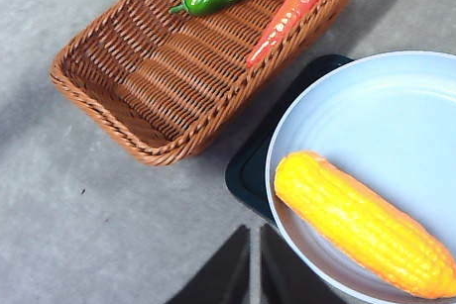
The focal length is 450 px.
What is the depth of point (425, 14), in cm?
41.2
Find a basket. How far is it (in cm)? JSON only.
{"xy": [162, 77], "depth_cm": 44.8}
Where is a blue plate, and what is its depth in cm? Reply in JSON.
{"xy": [446, 137], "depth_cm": 33.8}
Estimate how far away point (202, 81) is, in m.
0.43
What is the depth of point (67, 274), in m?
0.37
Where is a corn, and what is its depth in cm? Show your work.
Position in the image: (362, 225)
Edge pixels: (350, 256), (387, 202)
Span in the image = √((387 − 350)² + (256 − 202)²) = 65 px
Real span ≈ 4.2 cm
Distance = focal length × real span / span in the image = 450 × 4.2 / 65 = 29.1 cm
